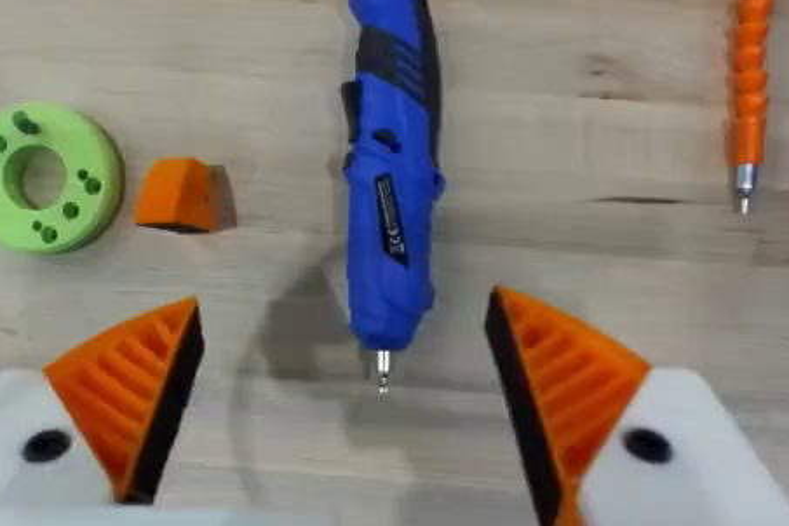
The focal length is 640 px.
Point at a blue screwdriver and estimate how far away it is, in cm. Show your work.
Pixel: (389, 164)
Endpoints: (347, 184), (443, 182)
Span in pixels = √((443 − 347)² + (184 − 182)²) = 96 px
True span ≈ 5.4 cm
Distance = focal length × true span / span in pixels = 640 × 5.4 / 96 = 36.0 cm
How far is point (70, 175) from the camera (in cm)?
36.9
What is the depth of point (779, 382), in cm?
37.7
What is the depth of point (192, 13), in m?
0.39
